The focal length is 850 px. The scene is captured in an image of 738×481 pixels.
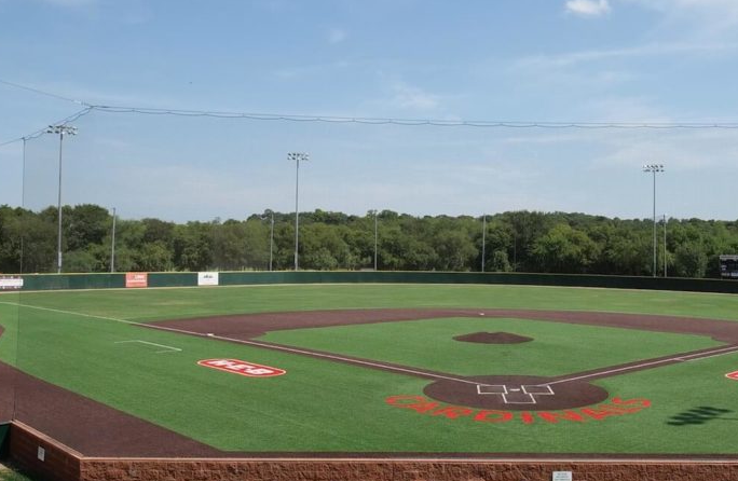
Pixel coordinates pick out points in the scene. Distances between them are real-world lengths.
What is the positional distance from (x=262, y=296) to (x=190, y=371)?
109 feet

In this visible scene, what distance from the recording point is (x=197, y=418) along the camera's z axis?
2419 centimetres

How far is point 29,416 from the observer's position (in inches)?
989

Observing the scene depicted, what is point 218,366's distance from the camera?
107ft

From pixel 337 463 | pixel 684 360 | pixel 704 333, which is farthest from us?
pixel 704 333

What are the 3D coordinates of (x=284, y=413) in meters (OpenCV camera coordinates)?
(-2.26, 4.85, 24.38)

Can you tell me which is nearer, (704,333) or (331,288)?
(704,333)

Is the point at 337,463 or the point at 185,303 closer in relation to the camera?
the point at 337,463

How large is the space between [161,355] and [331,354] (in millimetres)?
6687

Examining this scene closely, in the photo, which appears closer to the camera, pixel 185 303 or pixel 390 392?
pixel 390 392

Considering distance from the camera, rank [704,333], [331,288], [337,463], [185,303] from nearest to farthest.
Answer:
[337,463] < [704,333] < [185,303] < [331,288]

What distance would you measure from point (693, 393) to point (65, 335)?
93.7ft

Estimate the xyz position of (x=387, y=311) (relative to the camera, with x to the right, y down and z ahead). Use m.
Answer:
(1.40, 4.52, 54.53)

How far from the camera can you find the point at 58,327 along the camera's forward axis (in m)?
44.7

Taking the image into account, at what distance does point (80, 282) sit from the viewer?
6716 centimetres

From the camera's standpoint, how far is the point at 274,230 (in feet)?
238

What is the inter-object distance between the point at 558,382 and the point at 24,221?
1897 centimetres

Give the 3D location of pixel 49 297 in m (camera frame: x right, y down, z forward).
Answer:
(-21.75, 3.90, 62.46)

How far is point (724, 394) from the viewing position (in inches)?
1029

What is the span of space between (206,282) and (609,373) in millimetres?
49523

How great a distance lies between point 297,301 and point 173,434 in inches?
1477

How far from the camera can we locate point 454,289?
248ft

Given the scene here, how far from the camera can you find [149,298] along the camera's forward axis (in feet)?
205
